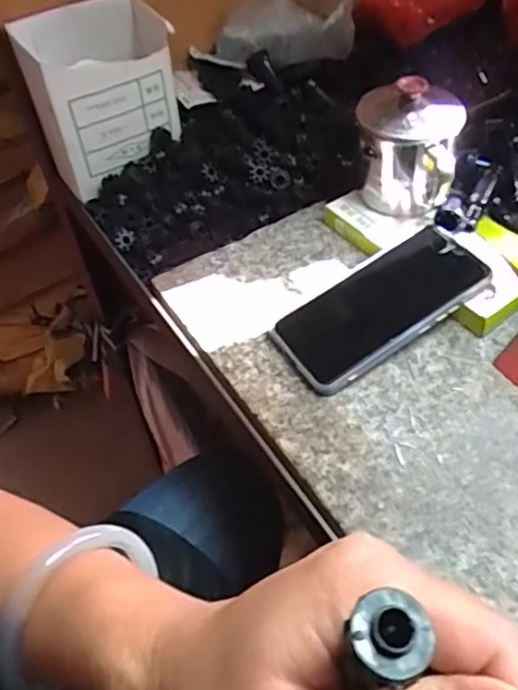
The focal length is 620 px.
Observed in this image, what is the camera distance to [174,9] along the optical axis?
732mm

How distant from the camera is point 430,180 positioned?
19.36 inches

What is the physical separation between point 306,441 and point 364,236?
198 millimetres

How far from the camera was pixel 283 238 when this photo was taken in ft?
1.778

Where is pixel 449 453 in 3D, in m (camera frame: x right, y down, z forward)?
(0.120, 0.068, 0.390)

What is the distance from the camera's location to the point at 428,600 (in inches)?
6.28

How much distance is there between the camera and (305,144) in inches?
23.31

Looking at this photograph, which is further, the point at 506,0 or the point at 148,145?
the point at 506,0

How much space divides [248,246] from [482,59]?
0.394 meters

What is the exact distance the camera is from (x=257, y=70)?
2.038 ft

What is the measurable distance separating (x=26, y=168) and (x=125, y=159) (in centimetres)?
61.6

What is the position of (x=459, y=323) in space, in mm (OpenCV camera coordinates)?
(150, -16, 455)

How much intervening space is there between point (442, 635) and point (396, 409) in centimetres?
26.5

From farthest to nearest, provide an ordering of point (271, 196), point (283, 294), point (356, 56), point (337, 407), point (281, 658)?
point (356, 56) → point (271, 196) → point (283, 294) → point (337, 407) → point (281, 658)

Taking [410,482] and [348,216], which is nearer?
[410,482]

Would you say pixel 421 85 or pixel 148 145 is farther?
pixel 148 145

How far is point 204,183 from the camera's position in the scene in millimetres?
591

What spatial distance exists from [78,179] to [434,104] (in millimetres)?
340

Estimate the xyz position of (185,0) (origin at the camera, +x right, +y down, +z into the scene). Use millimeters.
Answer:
(-91, -423, 734)

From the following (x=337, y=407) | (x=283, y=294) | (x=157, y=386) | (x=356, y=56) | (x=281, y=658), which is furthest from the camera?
(x=157, y=386)

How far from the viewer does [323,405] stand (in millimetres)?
422

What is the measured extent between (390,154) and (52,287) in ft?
3.323

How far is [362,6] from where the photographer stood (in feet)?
2.035
